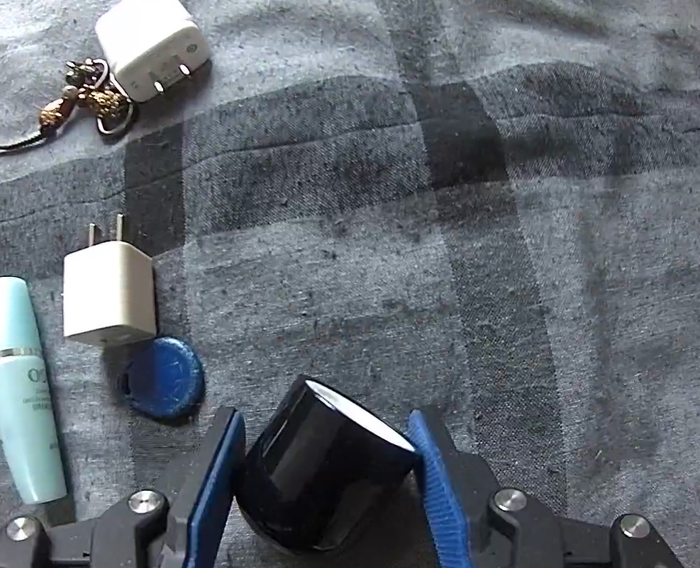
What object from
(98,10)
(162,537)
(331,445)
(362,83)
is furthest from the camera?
(98,10)

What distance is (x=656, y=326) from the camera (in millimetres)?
129

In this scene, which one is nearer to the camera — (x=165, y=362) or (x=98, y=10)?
(x=165, y=362)

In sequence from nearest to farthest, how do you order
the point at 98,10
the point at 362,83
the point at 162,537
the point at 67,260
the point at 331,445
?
the point at 162,537 → the point at 331,445 → the point at 67,260 → the point at 362,83 → the point at 98,10

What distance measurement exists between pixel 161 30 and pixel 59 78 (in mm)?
74

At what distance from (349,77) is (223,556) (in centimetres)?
17.5

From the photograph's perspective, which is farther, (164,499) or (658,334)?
(658,334)

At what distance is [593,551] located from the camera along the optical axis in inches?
2.48

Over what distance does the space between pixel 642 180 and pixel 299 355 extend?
145 millimetres

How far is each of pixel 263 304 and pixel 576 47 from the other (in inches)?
6.90

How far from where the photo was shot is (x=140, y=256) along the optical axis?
5.38 inches

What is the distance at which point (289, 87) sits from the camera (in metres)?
0.153

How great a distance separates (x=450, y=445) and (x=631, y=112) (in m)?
0.155

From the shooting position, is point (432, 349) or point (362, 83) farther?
point (362, 83)

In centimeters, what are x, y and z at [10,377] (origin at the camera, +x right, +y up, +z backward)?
(-12.0, -3.2, -11.8)

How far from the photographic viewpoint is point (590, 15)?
0.536 ft

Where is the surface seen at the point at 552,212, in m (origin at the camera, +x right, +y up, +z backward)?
(0.070, 0.025, -0.138)

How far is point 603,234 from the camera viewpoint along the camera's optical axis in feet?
0.448

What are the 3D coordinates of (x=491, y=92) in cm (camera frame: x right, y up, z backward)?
(5.5, 7.4, -15.1)

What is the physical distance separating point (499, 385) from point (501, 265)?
0.038 meters

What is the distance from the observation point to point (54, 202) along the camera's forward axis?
0.498ft

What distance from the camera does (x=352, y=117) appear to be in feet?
0.488

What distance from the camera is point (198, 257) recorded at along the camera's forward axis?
5.59 inches
